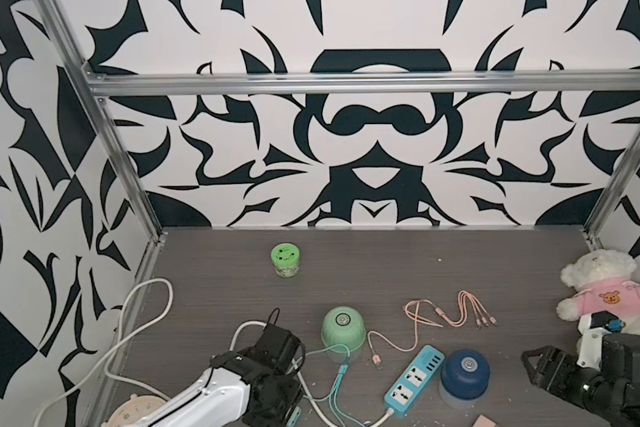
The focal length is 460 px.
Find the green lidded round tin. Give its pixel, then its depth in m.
(286, 258), 1.099 m
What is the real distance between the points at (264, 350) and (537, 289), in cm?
69.1
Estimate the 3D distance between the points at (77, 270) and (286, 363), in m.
0.525
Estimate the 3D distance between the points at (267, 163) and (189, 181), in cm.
20.4
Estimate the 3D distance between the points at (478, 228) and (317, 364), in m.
0.594
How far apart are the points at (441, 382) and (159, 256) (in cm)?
79.0
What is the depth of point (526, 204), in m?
1.217
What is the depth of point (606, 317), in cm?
69.4
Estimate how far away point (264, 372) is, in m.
0.632
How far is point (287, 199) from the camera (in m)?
1.195
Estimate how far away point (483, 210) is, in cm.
122.3
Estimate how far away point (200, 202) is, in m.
1.190
